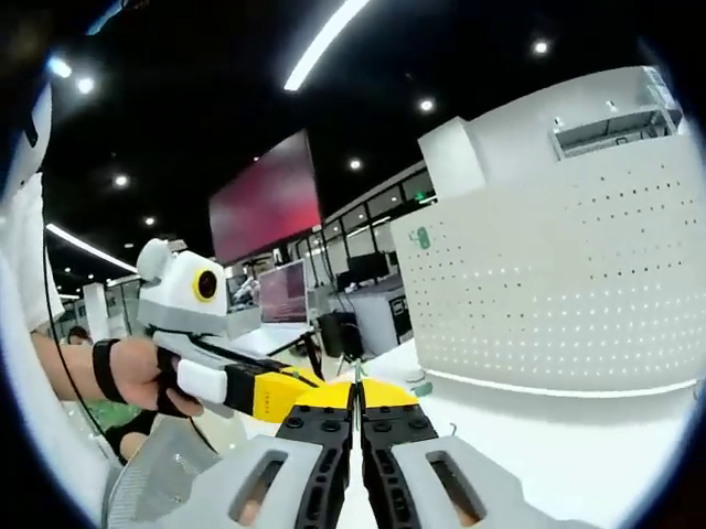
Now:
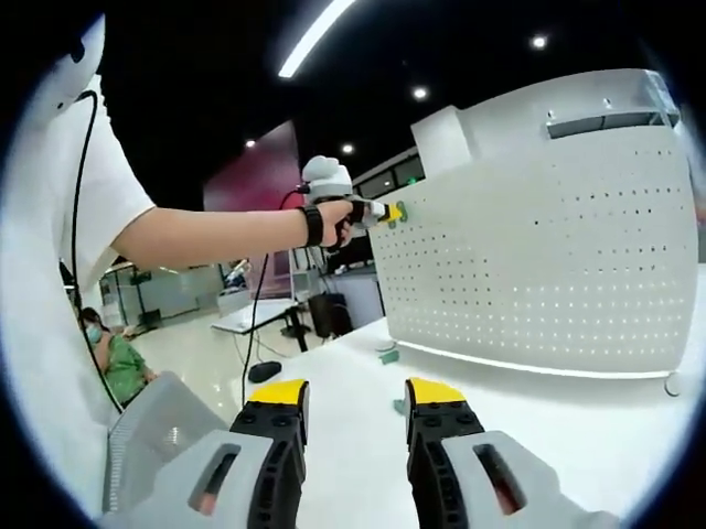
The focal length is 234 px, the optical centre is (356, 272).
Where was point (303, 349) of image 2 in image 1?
[317, 375]
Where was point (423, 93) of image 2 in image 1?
[429, 105]
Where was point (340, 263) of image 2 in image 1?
[350, 281]
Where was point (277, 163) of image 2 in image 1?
[286, 178]
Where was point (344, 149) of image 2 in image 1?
[352, 165]
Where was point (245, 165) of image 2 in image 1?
[251, 180]
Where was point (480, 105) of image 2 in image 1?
[486, 115]
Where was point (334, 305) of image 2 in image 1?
[345, 325]
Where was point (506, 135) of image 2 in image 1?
[514, 145]
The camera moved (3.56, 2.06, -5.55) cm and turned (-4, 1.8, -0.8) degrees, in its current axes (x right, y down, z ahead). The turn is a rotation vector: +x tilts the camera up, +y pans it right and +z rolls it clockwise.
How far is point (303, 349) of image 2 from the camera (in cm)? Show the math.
Same point in image 1: (317, 375)
Lens distortion: too large to triangulate
Depth by eye ≈ 100.3 cm
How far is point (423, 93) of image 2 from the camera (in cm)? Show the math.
Same point in image 1: (429, 105)
Lens distortion: too large to triangulate
Depth by eye ≈ 193.3 cm
